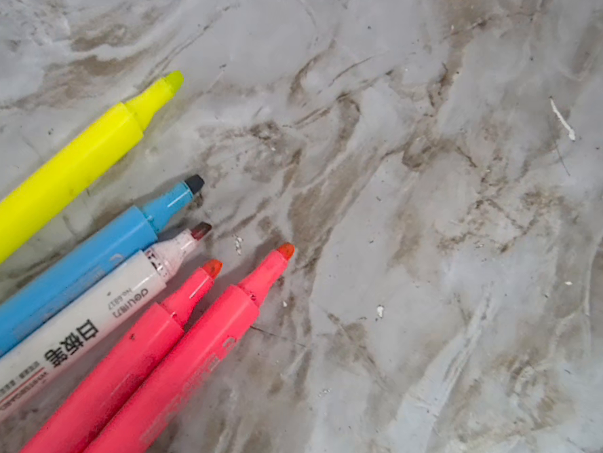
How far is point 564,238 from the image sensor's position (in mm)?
199

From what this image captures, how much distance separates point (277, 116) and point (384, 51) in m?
0.054

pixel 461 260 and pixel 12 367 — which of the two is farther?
pixel 461 260

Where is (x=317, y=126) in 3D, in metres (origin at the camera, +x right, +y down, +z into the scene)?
(0.005, -0.036, 0.194)

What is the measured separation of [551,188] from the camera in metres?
0.205

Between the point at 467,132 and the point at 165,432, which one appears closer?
the point at 165,432

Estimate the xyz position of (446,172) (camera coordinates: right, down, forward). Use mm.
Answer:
(56, -18, 198)

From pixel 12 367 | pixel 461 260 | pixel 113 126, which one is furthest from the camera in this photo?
pixel 461 260

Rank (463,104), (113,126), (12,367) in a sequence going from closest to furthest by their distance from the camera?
(12,367)
(113,126)
(463,104)

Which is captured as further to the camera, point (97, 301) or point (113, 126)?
point (113, 126)

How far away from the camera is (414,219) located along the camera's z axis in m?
0.190

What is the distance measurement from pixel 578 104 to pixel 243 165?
0.143 metres

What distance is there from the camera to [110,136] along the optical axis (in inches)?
6.49

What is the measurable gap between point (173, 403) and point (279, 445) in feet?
0.135

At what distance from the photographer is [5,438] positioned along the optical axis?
0.139 meters

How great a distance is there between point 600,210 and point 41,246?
8.70 inches

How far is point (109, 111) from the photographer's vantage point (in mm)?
167

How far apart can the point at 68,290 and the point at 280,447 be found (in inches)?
3.56

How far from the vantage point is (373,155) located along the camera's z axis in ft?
0.640

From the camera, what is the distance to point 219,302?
157mm

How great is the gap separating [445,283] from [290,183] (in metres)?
0.070

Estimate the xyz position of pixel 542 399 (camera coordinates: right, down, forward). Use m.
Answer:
(0.089, 0.062, 0.178)

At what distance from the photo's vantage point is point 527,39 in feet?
0.732
